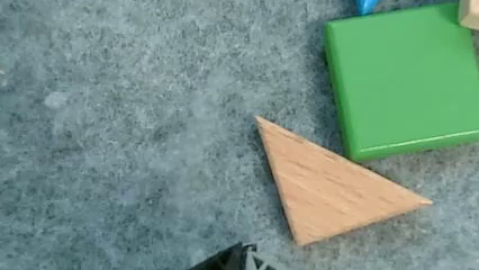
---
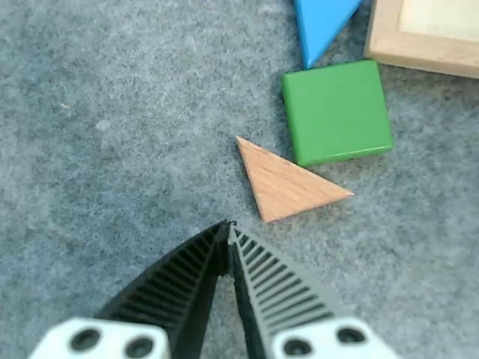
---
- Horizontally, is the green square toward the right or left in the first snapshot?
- right
